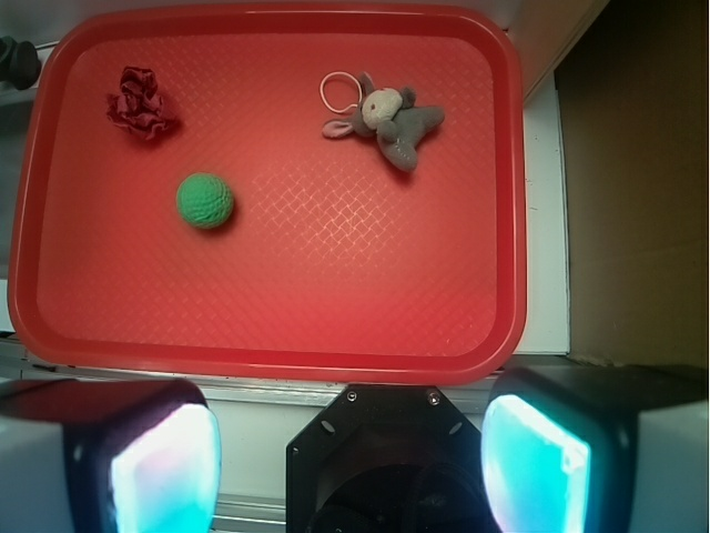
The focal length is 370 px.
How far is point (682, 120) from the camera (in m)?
0.169
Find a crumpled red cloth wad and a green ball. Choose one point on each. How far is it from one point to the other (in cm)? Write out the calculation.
Crumpled red cloth wad: at (140, 103), depth: about 27.0 cm
Green ball: at (205, 201), depth: about 25.8 cm
Offset in the image plane: about 9.8 cm
Depth offset = 27.0 - 25.8 = 1.2 cm
Straight-line distance = sqrt(offset in the image plane^2 + depth offset^2) = sqrt(9.8^2 + 1.2^2) = 9.9 cm
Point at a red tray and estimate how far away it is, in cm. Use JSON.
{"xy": [288, 360], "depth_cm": 27.6}
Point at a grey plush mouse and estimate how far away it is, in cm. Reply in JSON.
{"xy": [389, 119], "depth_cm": 25.6}
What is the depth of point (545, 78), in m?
0.253
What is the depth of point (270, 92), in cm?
30.0
